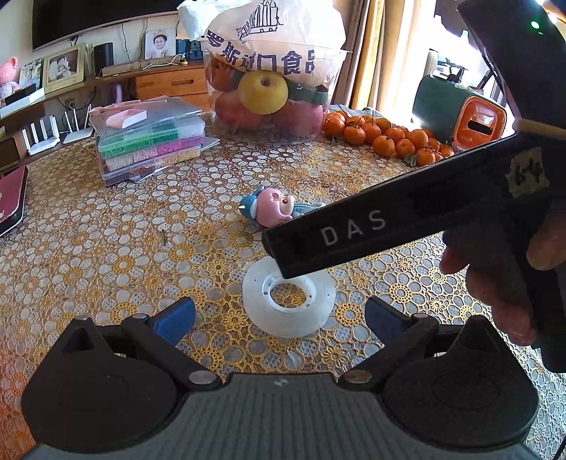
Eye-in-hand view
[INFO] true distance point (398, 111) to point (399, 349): 160 cm
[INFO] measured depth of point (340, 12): 103 cm
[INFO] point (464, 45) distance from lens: 116 cm
